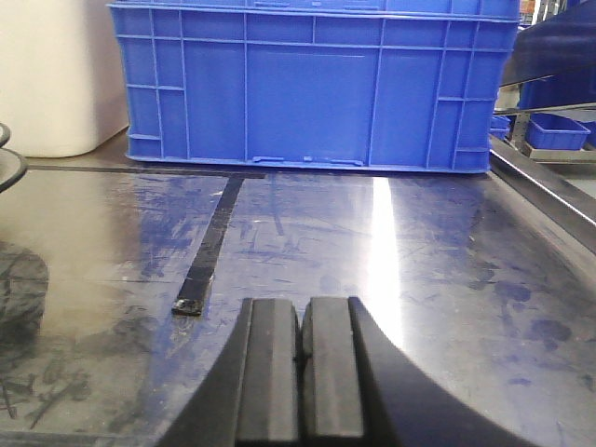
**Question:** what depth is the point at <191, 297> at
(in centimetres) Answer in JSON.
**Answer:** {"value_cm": 28.8}

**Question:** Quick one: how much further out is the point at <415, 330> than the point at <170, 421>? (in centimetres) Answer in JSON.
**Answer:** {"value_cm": 6.0}

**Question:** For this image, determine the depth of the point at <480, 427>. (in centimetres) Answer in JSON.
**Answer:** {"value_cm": 6.5}

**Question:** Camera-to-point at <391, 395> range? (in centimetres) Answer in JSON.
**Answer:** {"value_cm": 7.4}

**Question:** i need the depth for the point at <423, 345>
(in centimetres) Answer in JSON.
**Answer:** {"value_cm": 25.1}

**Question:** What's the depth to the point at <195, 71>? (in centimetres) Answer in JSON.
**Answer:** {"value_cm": 48.5}

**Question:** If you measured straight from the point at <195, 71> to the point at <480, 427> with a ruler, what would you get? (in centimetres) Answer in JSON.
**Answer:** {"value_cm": 47.3}

